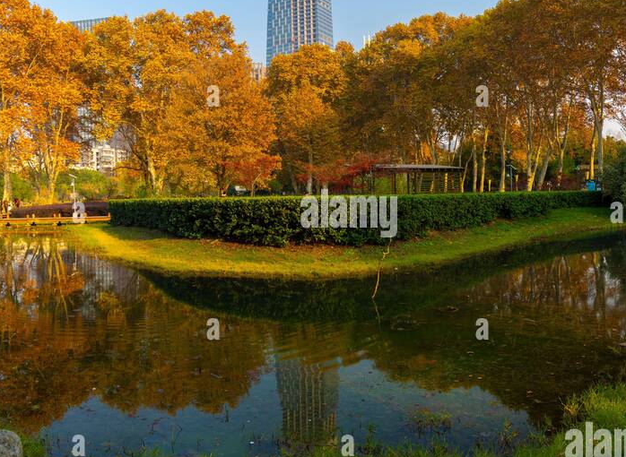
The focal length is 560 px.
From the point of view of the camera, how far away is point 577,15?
36600 millimetres

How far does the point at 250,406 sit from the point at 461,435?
2908mm

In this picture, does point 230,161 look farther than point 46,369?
Yes

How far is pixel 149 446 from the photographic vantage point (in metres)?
6.55

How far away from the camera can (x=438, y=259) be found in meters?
22.3

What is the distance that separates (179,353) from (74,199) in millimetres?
42173

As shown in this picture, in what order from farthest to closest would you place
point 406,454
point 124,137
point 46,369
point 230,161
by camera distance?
point 124,137, point 230,161, point 46,369, point 406,454

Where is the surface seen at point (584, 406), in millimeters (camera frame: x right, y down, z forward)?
(3589, 2354, 7071)

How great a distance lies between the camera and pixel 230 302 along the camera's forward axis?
15.0 metres

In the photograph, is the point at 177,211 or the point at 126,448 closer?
the point at 126,448

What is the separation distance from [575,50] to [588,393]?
1428 inches

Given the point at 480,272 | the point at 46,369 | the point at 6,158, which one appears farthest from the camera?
the point at 6,158

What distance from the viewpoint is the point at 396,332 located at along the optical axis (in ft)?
38.0

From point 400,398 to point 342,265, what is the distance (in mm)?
11970

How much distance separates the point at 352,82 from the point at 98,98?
78.7ft

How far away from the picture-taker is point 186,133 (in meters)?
32.9

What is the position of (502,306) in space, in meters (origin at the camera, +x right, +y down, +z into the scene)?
(4.84, 2.00, 13.86)

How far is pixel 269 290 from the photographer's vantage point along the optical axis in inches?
651

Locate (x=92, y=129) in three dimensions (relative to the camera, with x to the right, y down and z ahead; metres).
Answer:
(-21.43, -9.61, 56.95)

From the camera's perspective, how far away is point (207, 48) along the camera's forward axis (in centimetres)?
4747

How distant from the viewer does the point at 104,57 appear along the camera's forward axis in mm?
46334

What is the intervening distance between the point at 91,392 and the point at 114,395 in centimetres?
38
